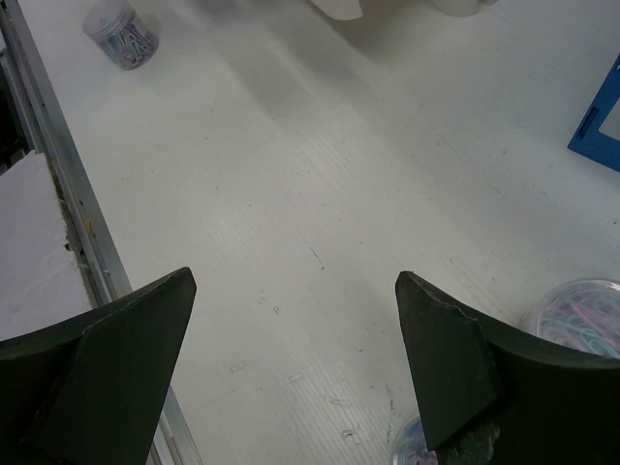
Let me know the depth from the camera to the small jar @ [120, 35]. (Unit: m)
0.416 meters.

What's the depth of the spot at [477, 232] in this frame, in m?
0.264 meters, roughly.

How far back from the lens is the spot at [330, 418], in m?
I'd say 0.256 meters.

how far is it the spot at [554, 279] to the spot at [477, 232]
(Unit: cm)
Close to 5.6 centimeters.

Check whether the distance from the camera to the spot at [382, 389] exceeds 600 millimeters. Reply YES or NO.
NO

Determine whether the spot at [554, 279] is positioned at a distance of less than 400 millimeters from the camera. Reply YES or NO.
YES

